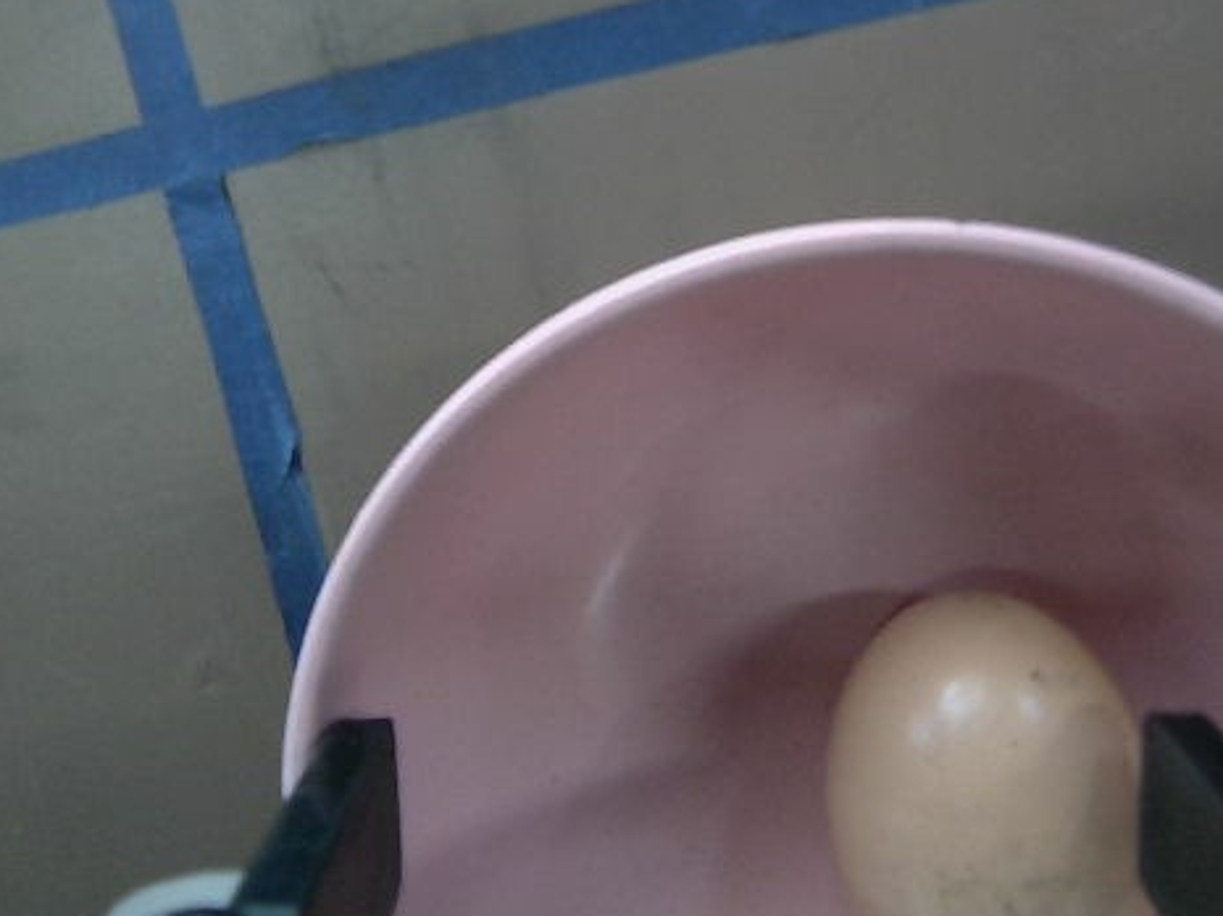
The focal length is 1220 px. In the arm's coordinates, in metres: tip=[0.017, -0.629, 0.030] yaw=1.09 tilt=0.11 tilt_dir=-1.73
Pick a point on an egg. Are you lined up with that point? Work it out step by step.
Egg: pixel (987, 751)
Spot straight below the gripper: (765, 675)
Offset right in the image: about 0.028 m
Offset up in the image: about 0.005 m (as if seen from straight overhead; perspective puts the point's pixel below the landing spot)
Image right, in the arm's axes = (cos(yaw), sin(yaw)) = (cos(1.09), sin(1.09)) = (0.462, 0.887)
Image up, in the arm's axes = (-sin(yaw), cos(yaw)) = (-0.887, 0.462)
Move = offset right * image right + offset up * image up = 0.028 * (0.462, 0.887) + 0.005 * (-0.887, 0.462) = (0.009, 0.027) m
Target = tip + move = (0.017, -0.629) + (0.009, 0.027) = (0.026, -0.602) m
Length of the move = sqrt(0.009^2 + 0.027^2) = 0.028 m
Lined up (within 0.02 m)? 0.028 >= 0.02, so no
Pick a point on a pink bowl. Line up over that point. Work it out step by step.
Pink bowl: pixel (606, 382)
Spot straight below the gripper: (765, 675)
Offset right in the image: about -0.019 m
Offset up in the image: about 0.049 m
Image right, in the arm's axes = (cos(yaw), sin(yaw)) = (cos(1.09), sin(1.09)) = (0.462, 0.887)
Image up, in the arm's axes = (-sin(yaw), cos(yaw)) = (-0.887, 0.462)
Move = offset right * image right + offset up * image up = -0.019 * (0.462, 0.887) + 0.049 * (-0.887, 0.462) = (-0.052, 0.006) m
Target = tip + move = (0.017, -0.629) + (-0.052, 0.006) = (-0.035, -0.623) m
Length of the move = sqrt((-0.052)^2 + 0.006^2) = 0.052 m
Already lined up (within 0.02 m)? 0.052 >= 0.02, so no
